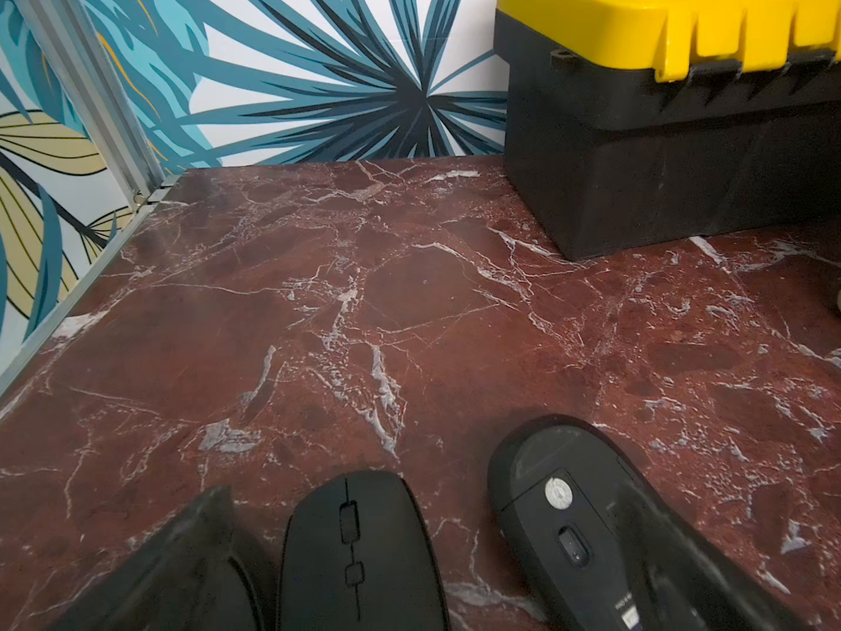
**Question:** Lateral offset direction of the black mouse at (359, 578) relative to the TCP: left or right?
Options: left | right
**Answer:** left

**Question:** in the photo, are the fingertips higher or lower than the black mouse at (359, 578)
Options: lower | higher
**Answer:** higher

